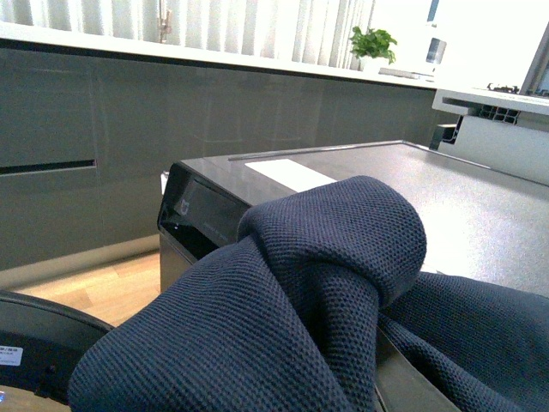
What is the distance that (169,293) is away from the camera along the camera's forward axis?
0.080 m

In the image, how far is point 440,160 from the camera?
1.994 ft

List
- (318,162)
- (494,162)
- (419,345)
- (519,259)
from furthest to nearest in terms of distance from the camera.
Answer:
(494,162) > (318,162) > (519,259) > (419,345)

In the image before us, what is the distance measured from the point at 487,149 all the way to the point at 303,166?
419mm

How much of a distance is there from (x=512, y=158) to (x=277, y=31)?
184.5cm

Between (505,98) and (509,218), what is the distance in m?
0.359

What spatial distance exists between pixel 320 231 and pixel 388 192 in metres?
0.021

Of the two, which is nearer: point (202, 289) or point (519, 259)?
point (202, 289)

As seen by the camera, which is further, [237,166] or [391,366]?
[237,166]

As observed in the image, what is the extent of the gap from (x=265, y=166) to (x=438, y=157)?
38.7cm

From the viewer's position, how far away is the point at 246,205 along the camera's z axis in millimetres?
304

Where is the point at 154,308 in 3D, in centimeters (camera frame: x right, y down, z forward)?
(-2.7, 2.2, 7.7)

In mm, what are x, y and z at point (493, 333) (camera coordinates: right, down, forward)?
(64, 36, 99)

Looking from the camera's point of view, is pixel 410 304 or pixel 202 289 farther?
pixel 410 304

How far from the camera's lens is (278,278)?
0.071m

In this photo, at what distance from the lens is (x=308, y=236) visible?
72mm

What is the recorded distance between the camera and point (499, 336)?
9.8 centimetres

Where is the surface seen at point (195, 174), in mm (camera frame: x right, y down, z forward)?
(-84, -37, 361)

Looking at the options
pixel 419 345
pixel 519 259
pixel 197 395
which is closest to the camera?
pixel 197 395

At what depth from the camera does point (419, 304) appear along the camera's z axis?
4.03 inches

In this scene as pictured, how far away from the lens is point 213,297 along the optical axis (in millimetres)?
71

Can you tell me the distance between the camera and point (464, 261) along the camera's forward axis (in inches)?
10.65

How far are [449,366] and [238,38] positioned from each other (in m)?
2.127
